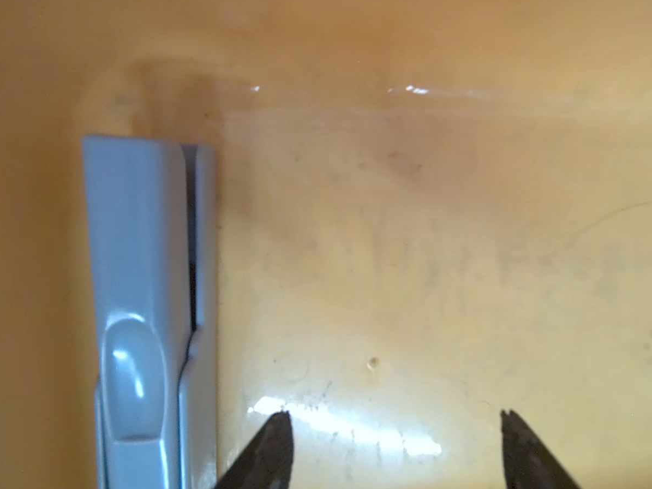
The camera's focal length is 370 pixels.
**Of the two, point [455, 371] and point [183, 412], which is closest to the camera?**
Point [183, 412].

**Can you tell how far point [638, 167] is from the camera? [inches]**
About 5.6 inches.

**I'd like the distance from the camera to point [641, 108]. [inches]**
About 5.4 inches.

